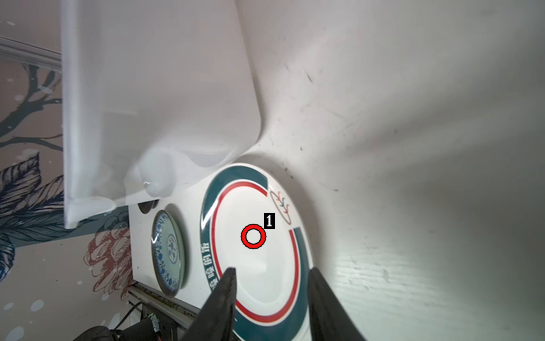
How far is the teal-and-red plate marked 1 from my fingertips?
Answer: The fingertips are 12.6 cm from the teal-and-red plate marked 1.
